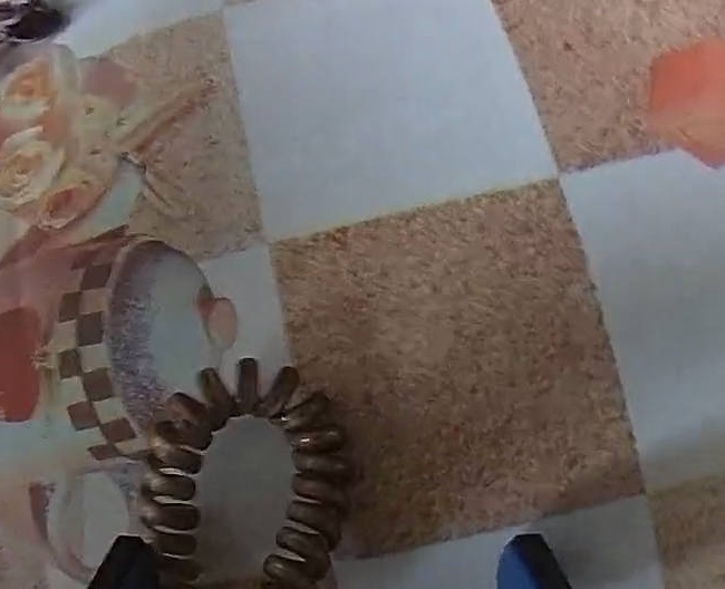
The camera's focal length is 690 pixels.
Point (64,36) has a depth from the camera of 0.166 m.
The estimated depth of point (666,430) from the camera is 0.121 m.
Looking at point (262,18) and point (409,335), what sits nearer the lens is point (409,335).
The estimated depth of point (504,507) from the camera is 0.122 m.
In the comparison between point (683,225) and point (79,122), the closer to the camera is point (683,225).
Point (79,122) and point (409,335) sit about 0.097 m from each other.
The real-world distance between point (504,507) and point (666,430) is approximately 0.035 m.
